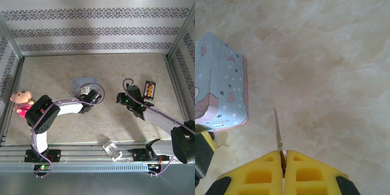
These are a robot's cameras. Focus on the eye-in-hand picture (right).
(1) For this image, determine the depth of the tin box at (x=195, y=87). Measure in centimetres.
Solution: 19.5 cm.
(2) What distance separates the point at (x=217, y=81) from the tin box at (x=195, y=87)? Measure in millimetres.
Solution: 30 mm.
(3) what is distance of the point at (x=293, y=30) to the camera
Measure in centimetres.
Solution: 24.9 cm.
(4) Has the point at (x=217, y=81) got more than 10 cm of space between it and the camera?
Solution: Yes.
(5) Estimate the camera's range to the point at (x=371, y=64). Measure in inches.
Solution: 7.2 in.
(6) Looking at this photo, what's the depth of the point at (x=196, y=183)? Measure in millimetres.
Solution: 188 mm.
